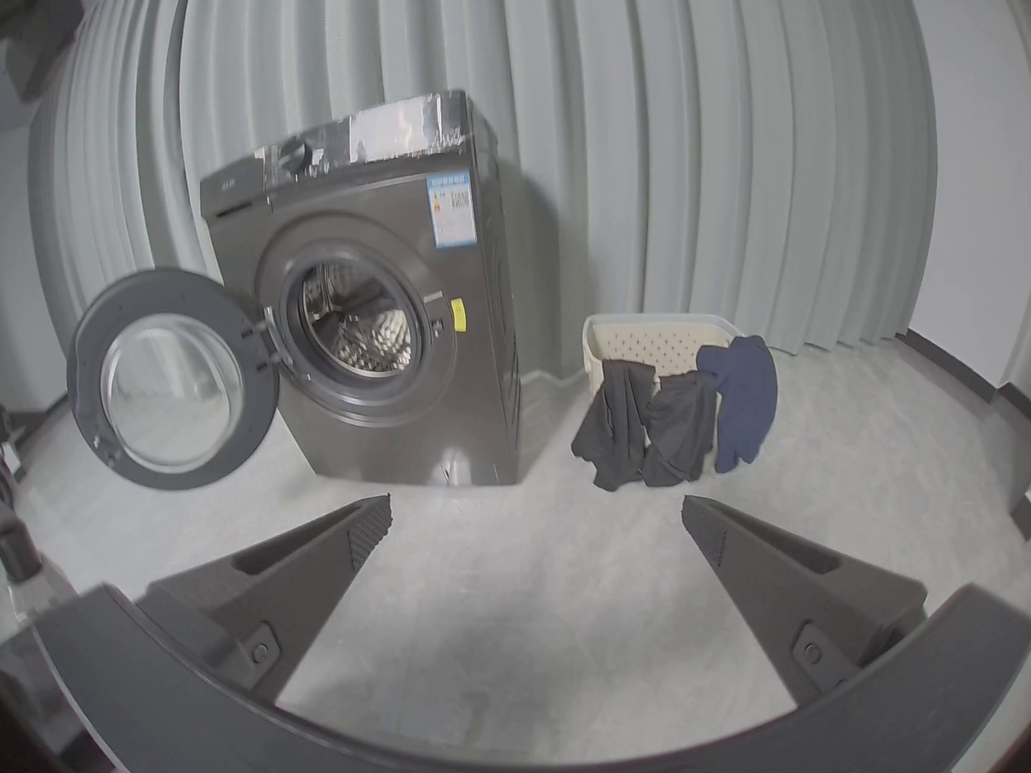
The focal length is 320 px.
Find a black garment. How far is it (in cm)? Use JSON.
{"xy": [611, 437], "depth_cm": 60.5}
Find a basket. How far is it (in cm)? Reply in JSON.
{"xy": [664, 340], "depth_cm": 82.2}
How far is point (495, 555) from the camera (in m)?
0.595
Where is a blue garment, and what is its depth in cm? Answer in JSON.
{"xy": [744, 378], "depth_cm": 54.7}
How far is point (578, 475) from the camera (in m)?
0.781
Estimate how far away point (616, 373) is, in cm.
58.6
